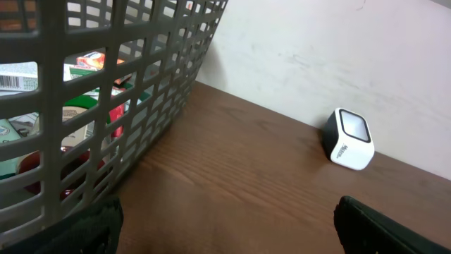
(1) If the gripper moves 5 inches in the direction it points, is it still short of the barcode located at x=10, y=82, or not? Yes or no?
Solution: Yes
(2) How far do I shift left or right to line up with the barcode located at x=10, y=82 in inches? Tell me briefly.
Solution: About 10.5 inches left, I think.
